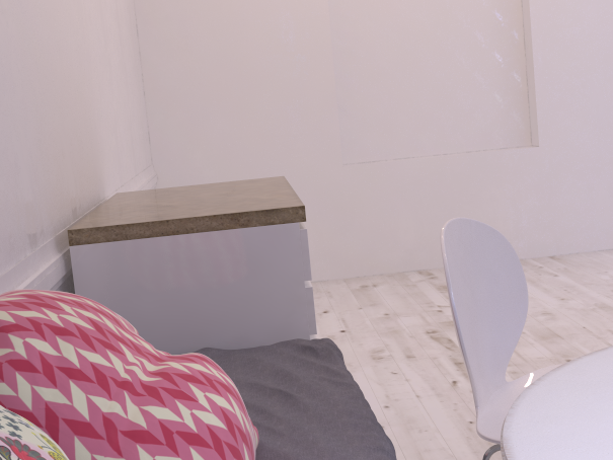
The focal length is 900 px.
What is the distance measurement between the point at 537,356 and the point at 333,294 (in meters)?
1.69

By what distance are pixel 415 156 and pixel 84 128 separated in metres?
2.93

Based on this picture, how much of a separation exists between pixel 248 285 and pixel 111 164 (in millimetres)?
1440

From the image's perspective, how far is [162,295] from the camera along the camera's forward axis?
2.49 m

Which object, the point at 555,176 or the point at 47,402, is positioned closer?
the point at 47,402

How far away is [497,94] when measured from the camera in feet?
18.6

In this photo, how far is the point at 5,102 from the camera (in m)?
2.08

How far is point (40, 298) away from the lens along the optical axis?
1367mm

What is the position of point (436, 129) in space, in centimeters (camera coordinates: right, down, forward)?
(82, -64, 566)

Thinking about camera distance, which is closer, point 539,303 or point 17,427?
point 17,427

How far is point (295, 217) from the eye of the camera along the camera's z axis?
2.49 meters

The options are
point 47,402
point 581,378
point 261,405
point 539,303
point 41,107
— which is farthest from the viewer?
point 539,303

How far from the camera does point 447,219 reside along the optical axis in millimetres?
5607

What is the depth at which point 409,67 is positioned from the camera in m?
5.59

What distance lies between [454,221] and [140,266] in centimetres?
93

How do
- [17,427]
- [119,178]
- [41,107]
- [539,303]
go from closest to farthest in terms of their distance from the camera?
[17,427] < [41,107] < [119,178] < [539,303]

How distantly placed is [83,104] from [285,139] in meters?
2.39

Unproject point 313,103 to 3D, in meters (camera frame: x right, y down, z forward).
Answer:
(0.04, -0.77, 5.44)

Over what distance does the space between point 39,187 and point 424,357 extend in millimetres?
2028

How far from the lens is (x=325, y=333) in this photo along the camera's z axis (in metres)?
4.37

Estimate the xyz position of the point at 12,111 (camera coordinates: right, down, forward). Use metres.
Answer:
(-0.71, -0.28, 2.14)

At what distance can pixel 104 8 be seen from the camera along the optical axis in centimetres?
397

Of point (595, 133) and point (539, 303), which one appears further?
point (595, 133)
